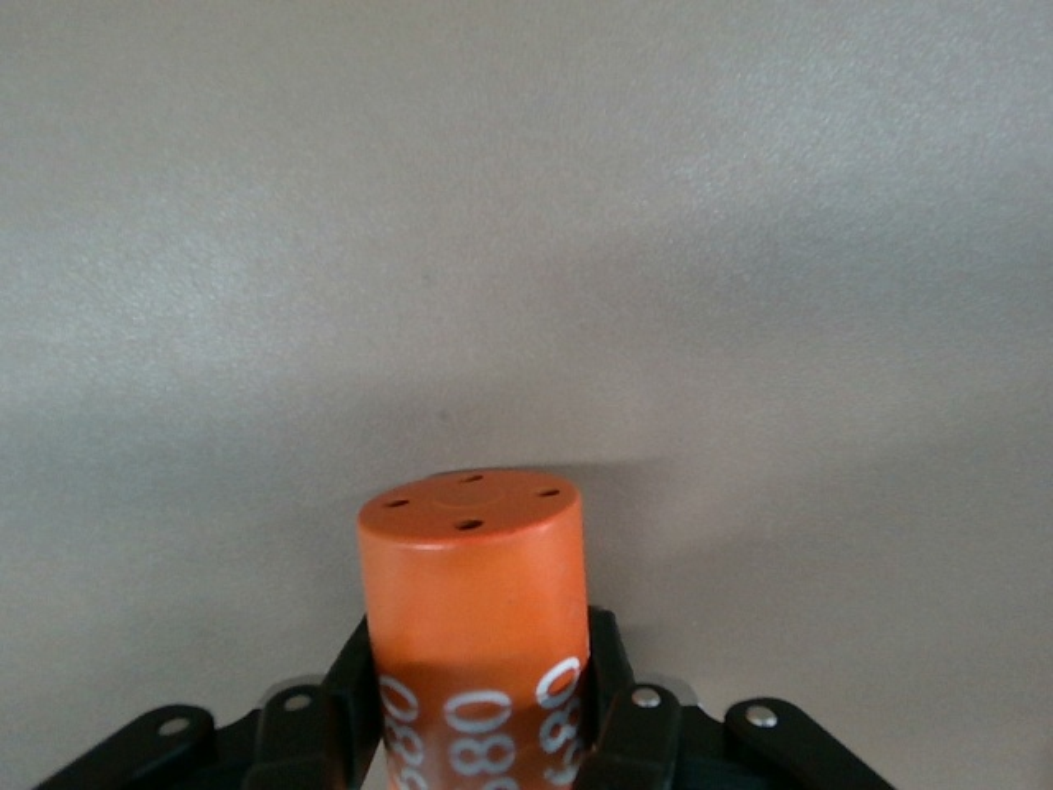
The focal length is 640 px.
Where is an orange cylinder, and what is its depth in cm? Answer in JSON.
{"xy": [473, 555], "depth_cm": 11.3}
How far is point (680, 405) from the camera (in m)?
0.148
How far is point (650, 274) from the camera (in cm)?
14.3
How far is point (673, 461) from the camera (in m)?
0.150
